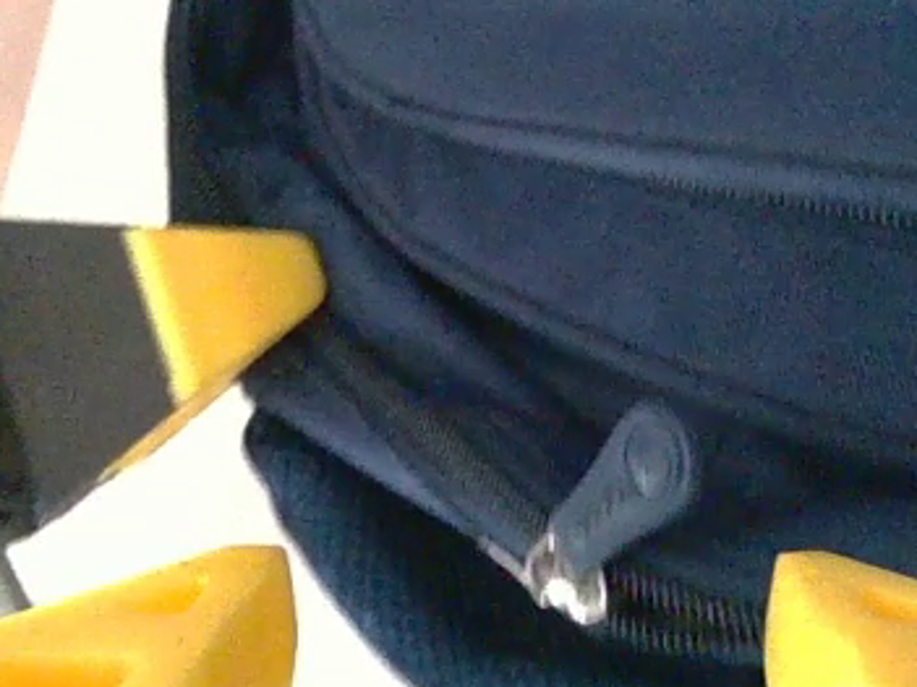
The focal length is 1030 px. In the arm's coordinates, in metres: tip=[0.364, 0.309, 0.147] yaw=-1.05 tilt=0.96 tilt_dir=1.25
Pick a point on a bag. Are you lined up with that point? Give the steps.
Bag: pixel (779, 40)
Spot straight below the gripper: (831, 548)
Error right in the picture ≈ -0.004 m
Error up in the picture ≈ 0.071 m
Picture right, in the arm's axes = (cos(yaw), sin(yaw)) = (cos(-1.05), sin(-1.05)) = (0.498, -0.867)
Picture up, in the arm's axes = (-sin(yaw), cos(yaw)) = (0.867, 0.498)
Move = error right × picture right + error up × picture up = -0.004 × (0.498, -0.867) + 0.071 × (0.867, 0.498) = (0.060, 0.039) m
New position = tip + move = (0.364, 0.309) + (0.060, 0.039) = (0.424, 0.348) m
Distance to move = √(0.060² + 0.039²) = 0.072 m
Lined up (within 0.02 m)? 0.072 ≥ 0.02, so no
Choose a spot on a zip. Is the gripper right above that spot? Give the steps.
Zip: pixel (565, 555)
Spot straight below the gripper: (831, 548)
Error right in the picture ≈ -0.031 m
Error up in the picture ≈ -0.002 m
Picture right, in the arm's axes = (cos(yaw), sin(yaw)) = (cos(-1.05), sin(-1.05)) = (0.498, -0.867)
Picture up, in the arm's axes = (-sin(yaw), cos(yaw)) = (0.867, 0.498)
Move = error right × picture right + error up × picture up = -0.031 × (0.498, -0.867) + (-0.002) × (0.867, 0.498) = (-0.017, 0.026) m
New position = tip + move = (0.364, 0.309) + (-0.017, 0.026) = (0.347, 0.335) m
Distance to move = √((-0.017)² + 0.026²) = 0.031 m
Lined up (within 0.02 m)? 0.031 ≥ 0.02, so no
